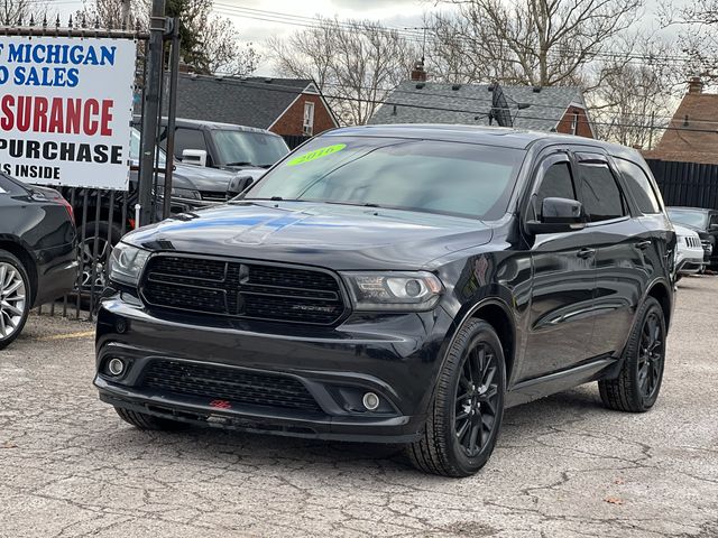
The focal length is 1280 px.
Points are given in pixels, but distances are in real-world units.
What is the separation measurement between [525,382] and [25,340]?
4928mm

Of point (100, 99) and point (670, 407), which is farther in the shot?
point (100, 99)

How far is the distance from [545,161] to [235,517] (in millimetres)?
3156

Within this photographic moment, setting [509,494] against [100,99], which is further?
[100,99]

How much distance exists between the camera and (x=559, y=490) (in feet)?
20.2

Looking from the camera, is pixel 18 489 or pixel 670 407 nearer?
pixel 18 489

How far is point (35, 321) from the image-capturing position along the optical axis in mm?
11609

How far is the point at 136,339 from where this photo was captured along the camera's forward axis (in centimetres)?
607

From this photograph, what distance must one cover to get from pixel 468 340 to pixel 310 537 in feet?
4.70

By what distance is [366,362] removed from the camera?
5680 millimetres

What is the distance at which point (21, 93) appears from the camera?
463 inches

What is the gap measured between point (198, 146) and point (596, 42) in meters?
43.0

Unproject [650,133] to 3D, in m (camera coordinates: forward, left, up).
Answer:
(70.88, -16.07, 7.46)

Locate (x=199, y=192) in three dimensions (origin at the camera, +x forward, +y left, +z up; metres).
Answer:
(14.95, 1.86, 0.90)

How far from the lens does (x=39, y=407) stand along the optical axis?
24.5ft

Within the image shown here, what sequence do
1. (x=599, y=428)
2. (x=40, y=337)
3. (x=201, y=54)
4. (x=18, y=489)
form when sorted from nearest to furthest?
(x=18, y=489), (x=599, y=428), (x=40, y=337), (x=201, y=54)

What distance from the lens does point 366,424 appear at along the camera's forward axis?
227 inches

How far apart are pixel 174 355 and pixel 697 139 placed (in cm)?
6167

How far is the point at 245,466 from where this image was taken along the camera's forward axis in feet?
20.2

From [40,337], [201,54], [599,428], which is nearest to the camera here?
[599,428]

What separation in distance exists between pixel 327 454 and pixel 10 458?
5.14 feet

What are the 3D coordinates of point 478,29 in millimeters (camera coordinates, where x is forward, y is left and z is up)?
(57375, -5339, 10704)

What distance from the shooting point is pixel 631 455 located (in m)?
7.16
